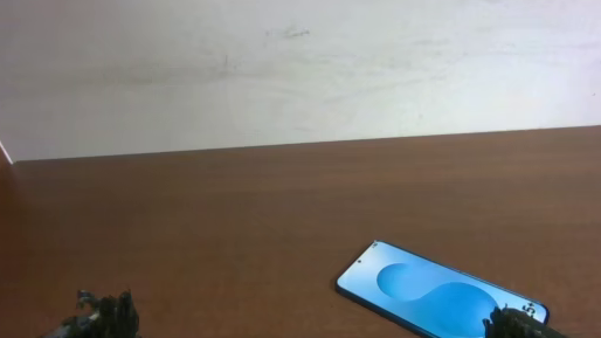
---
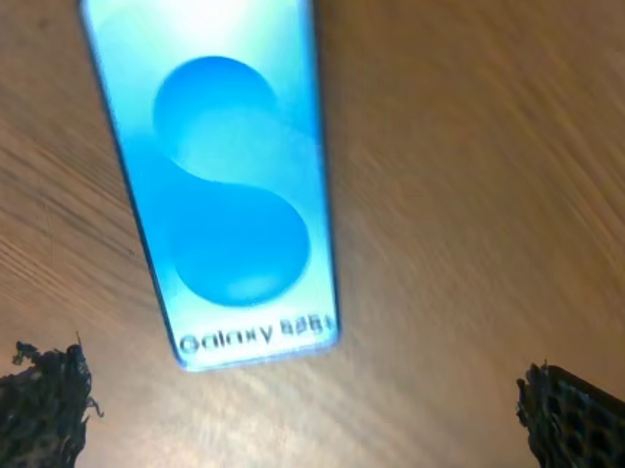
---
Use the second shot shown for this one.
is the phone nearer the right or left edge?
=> left
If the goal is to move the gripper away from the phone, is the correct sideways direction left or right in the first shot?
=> left
